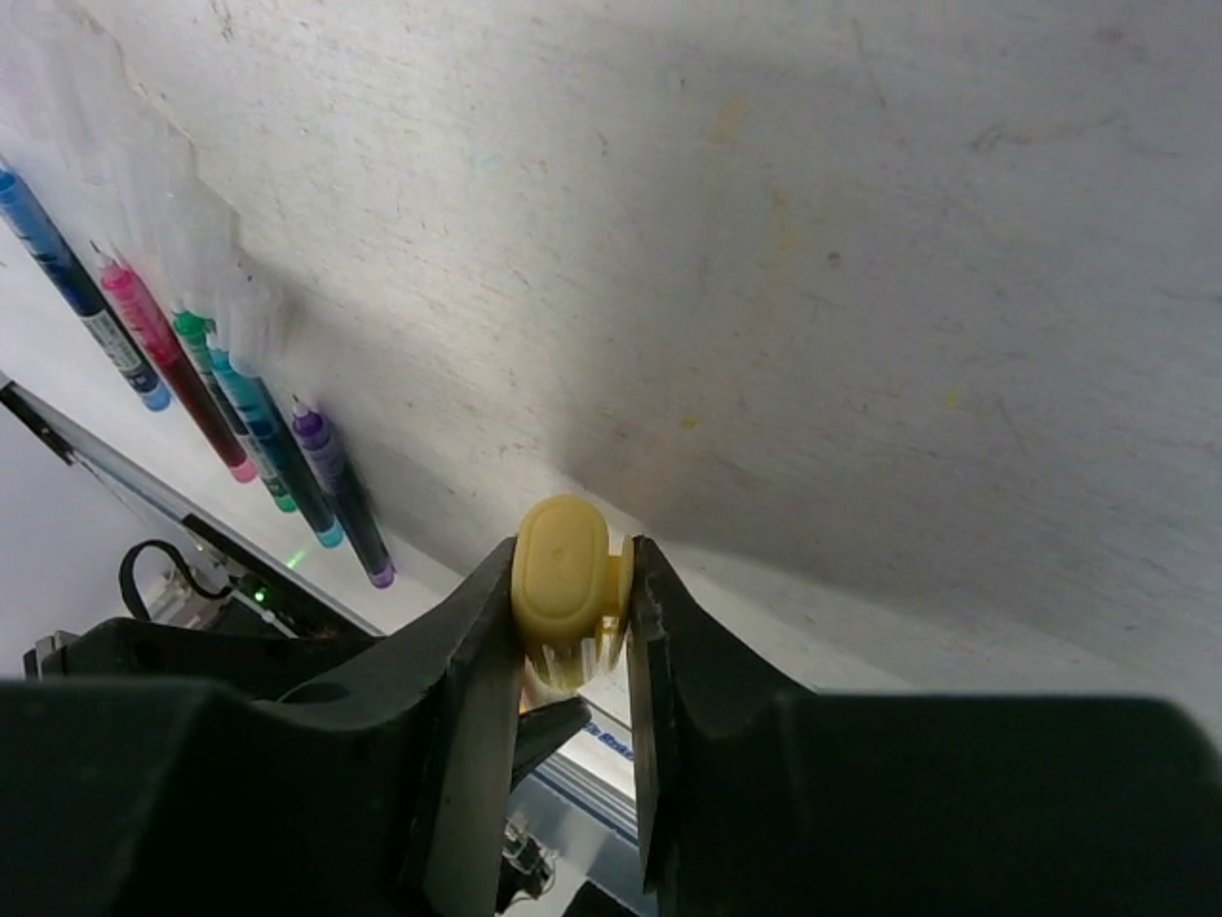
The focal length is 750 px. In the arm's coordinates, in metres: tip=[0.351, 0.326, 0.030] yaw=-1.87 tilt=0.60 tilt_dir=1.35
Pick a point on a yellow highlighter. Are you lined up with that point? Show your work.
Yellow highlighter: pixel (569, 587)
Going straight down, the gripper lands at: (614, 510)
Offset right in the picture ~ 0.014 m (as if seen from straight overhead; perspective puts the point's pixel left of the landing spot)
Offset up in the picture ~ 0.030 m (as if seen from straight overhead; perspective puts the point's pixel below the landing spot)
Picture right, in the arm's axes = (cos(yaw), sin(yaw)) = (cos(-1.87), sin(-1.87)) = (-0.295, -0.956)
Picture up, in the arm's axes = (-sin(yaw), cos(yaw)) = (0.956, -0.295)
Move = offset right * picture right + offset up * picture up = 0.014 * (-0.295, -0.956) + 0.030 * (0.956, -0.295) = (0.025, -0.022) m
New position = tip + move = (0.351, 0.326) + (0.025, -0.022) = (0.376, 0.304) m
Length of the move = sqrt(0.025**2 + (-0.022)**2) = 0.033 m
Lined up (within 0.02 m)? 0.033 >= 0.02, so no
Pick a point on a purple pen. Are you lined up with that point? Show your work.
Purple pen: pixel (312, 428)
Going straight down, the gripper lands at: (614, 510)
Offset right in the picture ~ -0.099 m
Offset up in the picture ~ -0.035 m (as if seen from straight overhead; perspective puts the point's pixel above the landing spot)
Picture right, in the arm's axes = (cos(yaw), sin(yaw)) = (cos(-1.87), sin(-1.87)) = (-0.295, -0.956)
Picture up, in the arm's axes = (-sin(yaw), cos(yaw)) = (0.956, -0.295)
Move = offset right * picture right + offset up * picture up = -0.099 * (-0.295, -0.956) + (-0.035) * (0.956, -0.295) = (-0.004, 0.105) m
New position = tip + move = (0.351, 0.326) + (-0.004, 0.105) = (0.347, 0.431) m
Length of the move = sqrt((-0.004)**2 + 0.105**2) = 0.105 m
Lined up (within 0.02 m)? 0.105 >= 0.02, so no
